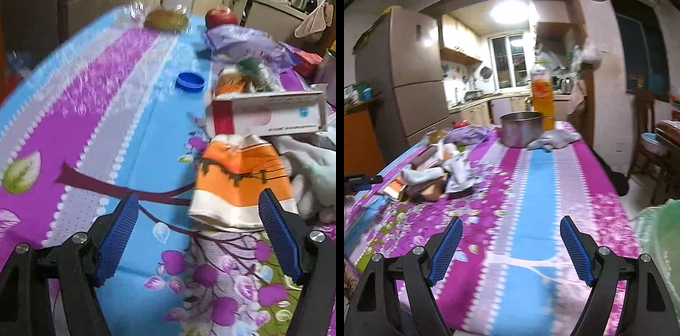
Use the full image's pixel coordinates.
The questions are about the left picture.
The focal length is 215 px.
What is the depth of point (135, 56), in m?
0.328
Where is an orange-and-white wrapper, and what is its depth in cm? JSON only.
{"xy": [239, 180], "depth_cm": 17.9}
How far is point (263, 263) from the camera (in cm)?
15.5
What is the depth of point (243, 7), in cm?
133.9
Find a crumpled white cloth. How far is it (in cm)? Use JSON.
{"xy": [333, 183], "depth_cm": 16.5}
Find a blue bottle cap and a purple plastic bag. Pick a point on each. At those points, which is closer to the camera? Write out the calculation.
Blue bottle cap: pixel (190, 81), depth ≈ 29.4 cm
Purple plastic bag: pixel (242, 42), depth ≈ 34.3 cm
Depths: 29.4 < 34.3
Closer: blue bottle cap
